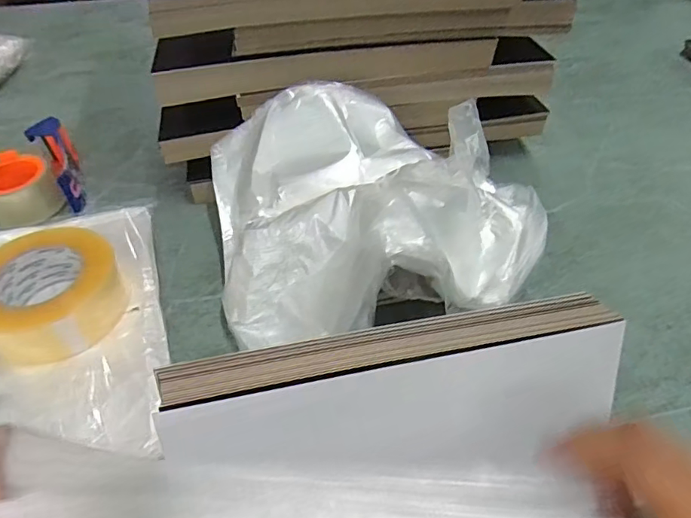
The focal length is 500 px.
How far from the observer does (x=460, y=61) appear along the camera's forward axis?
598 millimetres

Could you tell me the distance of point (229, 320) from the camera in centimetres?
48.8

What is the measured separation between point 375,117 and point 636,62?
0.612m

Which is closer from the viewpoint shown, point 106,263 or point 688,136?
point 106,263

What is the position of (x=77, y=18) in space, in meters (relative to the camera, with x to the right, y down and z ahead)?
(-0.537, -0.484, 1.032)

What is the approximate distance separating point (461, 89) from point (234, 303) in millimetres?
380

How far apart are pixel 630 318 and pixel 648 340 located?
2.8 centimetres

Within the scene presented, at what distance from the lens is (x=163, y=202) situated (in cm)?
65.9

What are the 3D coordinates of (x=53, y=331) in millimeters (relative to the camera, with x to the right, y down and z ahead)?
(-263, 66, 463)

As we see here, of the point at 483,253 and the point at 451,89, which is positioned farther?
the point at 451,89

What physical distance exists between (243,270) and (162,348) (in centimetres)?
10.9

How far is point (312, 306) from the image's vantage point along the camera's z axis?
17.44 inches

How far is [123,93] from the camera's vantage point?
0.863m

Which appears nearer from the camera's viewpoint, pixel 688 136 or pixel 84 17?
pixel 688 136

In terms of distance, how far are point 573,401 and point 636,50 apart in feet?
2.878

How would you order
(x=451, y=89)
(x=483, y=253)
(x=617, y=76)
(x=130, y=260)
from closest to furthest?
(x=483, y=253) < (x=130, y=260) < (x=451, y=89) < (x=617, y=76)

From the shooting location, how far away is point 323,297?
435mm

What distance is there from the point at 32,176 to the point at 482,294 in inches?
22.17

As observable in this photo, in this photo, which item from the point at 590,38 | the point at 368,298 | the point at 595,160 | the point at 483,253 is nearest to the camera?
the point at 368,298

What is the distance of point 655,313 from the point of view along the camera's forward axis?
1.624 ft

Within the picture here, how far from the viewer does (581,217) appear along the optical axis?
1.991 feet

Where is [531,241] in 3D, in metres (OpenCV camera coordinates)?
(0.175, -0.017, 0.469)

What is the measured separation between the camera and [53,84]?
0.908m
